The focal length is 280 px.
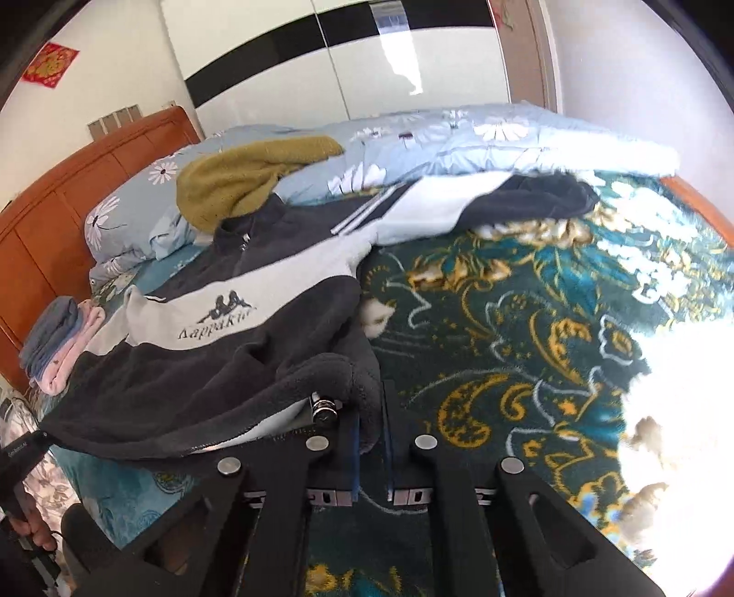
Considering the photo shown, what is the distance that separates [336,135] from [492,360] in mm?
1142

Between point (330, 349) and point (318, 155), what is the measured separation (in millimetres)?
586

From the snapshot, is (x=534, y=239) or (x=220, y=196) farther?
(x=220, y=196)

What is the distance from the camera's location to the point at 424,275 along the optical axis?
0.287 m

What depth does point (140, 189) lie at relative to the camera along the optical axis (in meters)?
0.789

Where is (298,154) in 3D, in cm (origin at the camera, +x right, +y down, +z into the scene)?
(-16.6, -40.2, 60.3)

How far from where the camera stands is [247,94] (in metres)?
1.356

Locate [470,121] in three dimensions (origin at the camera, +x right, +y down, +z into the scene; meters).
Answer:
(0.341, -0.634, 0.710)

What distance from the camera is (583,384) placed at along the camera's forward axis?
0.158 metres

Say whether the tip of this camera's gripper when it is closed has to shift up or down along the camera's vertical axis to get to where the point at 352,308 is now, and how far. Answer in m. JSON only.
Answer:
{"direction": "up", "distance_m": 0.044}

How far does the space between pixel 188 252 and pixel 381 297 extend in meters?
0.581

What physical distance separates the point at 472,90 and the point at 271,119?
4.374ft

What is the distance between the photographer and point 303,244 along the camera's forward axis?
0.385 metres

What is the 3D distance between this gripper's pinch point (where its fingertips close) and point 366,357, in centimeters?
8.5

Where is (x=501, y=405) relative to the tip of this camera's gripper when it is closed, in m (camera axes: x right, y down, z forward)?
(0.092, 0.025, 0.043)

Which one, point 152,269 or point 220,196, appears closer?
point 220,196

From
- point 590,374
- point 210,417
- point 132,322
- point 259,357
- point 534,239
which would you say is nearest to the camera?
point 590,374

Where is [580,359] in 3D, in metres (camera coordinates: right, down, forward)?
(0.167, 0.033, 0.172)

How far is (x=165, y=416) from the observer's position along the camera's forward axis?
21.1 centimetres

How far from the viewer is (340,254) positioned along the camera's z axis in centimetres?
32.0

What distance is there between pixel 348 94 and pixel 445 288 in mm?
1766

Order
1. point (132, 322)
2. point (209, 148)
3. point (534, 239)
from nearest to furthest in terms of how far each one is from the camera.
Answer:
point (534, 239)
point (132, 322)
point (209, 148)

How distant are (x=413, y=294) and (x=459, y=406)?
0.409 ft

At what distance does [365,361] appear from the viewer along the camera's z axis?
21.0 centimetres

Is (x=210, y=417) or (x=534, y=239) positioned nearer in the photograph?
(x=210, y=417)

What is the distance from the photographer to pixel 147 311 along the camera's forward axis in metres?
0.343

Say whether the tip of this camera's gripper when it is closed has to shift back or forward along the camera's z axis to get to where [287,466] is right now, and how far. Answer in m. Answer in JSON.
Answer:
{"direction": "back", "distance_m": 0.061}
